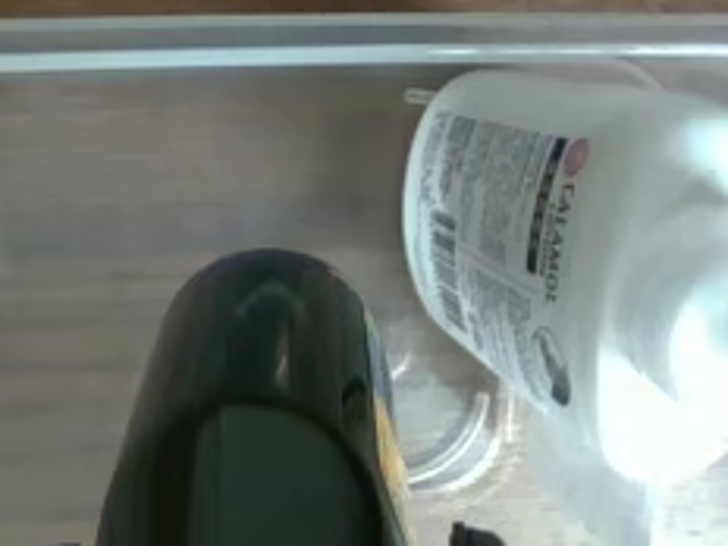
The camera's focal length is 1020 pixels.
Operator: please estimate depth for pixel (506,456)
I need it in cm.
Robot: 28
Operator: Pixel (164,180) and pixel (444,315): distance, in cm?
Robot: 7
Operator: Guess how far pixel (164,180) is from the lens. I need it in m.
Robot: 0.24
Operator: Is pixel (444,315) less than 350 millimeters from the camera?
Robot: Yep
